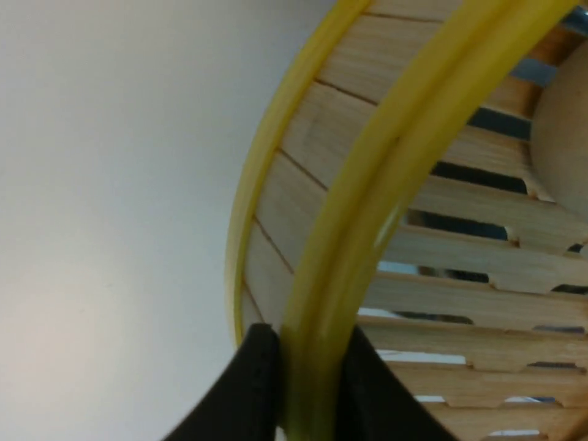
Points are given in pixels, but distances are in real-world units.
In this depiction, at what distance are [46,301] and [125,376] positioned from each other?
6.0cm

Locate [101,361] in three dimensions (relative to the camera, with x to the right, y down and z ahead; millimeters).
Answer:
(-106, 78, 306)

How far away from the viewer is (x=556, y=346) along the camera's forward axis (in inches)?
6.65

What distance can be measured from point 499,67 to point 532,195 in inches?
2.99

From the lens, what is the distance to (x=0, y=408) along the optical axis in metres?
0.29

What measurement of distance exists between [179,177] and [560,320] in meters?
0.21

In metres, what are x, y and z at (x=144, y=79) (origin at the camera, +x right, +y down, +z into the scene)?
(-0.081, -0.077, 0.303)

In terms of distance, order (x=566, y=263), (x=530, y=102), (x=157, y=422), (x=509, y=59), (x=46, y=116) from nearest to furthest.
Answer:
(x=509, y=59) → (x=530, y=102) → (x=566, y=263) → (x=46, y=116) → (x=157, y=422)

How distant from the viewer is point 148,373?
31.2 cm

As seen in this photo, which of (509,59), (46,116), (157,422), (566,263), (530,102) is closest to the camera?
(509,59)

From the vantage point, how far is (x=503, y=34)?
78 mm

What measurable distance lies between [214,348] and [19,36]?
19.7 cm

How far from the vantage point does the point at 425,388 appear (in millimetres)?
158

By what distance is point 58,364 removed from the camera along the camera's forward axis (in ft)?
0.99

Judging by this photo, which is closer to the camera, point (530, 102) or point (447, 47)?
point (447, 47)

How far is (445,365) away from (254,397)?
0.298ft

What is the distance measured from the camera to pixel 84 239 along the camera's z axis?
0.30m

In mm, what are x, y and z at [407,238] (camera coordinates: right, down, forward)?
(28, 4, 136)

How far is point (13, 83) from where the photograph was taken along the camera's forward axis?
0.29 meters

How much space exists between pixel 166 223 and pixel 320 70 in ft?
0.68

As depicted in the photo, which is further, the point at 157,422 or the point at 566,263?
the point at 157,422

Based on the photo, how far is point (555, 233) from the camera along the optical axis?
0.500 ft

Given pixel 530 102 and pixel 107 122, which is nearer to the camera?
pixel 530 102
